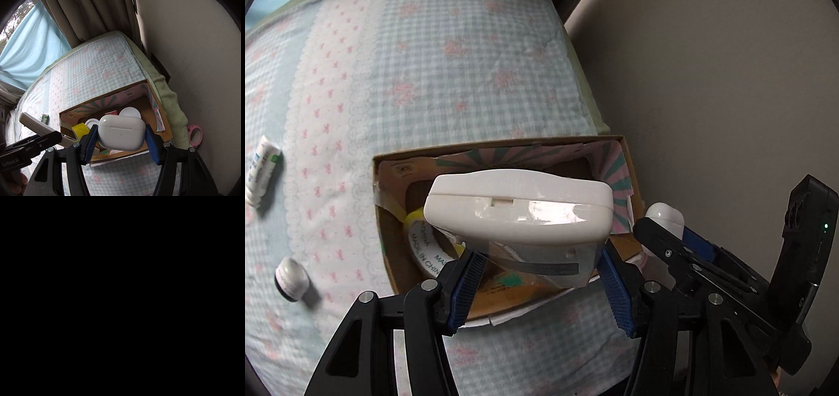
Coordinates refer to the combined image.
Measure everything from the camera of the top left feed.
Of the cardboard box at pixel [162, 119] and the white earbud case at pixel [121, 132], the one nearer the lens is the white earbud case.
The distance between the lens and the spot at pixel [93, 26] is 49.8 centimetres.
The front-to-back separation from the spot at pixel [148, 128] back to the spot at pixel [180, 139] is 15.6 centimetres.
